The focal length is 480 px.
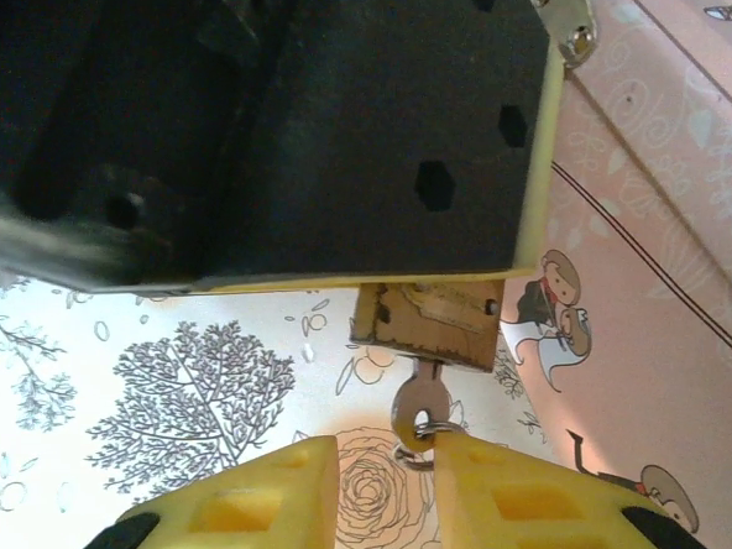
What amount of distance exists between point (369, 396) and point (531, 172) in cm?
10.8

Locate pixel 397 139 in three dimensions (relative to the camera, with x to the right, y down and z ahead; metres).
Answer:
(0.003, -0.014, 0.048)

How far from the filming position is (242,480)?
0.07 metres

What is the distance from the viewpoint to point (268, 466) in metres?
0.08

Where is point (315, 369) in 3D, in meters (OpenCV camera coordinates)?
(-0.016, 0.031, 0.160)

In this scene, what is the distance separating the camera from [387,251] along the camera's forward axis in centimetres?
4.7

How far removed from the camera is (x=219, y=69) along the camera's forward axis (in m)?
0.04

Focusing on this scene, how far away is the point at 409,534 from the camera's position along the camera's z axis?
13.5cm

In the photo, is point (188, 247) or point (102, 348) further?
point (102, 348)

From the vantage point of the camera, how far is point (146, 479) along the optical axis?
0.462 ft

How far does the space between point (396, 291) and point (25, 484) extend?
5.15 inches

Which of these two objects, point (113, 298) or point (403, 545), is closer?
point (403, 545)

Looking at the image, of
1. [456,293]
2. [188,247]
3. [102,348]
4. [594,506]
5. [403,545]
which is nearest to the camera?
[188,247]

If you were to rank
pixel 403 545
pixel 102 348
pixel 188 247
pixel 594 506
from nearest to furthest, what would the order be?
pixel 188 247 → pixel 594 506 → pixel 403 545 → pixel 102 348

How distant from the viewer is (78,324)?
165 millimetres

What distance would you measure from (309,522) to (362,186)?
0.04m

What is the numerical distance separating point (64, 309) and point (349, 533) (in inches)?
4.75

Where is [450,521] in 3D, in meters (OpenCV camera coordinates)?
(0.013, 0.039, 0.075)

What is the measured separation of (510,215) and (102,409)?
0.14 metres

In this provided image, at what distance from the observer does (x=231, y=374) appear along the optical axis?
0.518 feet

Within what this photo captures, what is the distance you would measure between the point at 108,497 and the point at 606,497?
0.13 metres

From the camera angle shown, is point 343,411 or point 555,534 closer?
point 555,534

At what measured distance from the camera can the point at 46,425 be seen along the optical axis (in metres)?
0.15
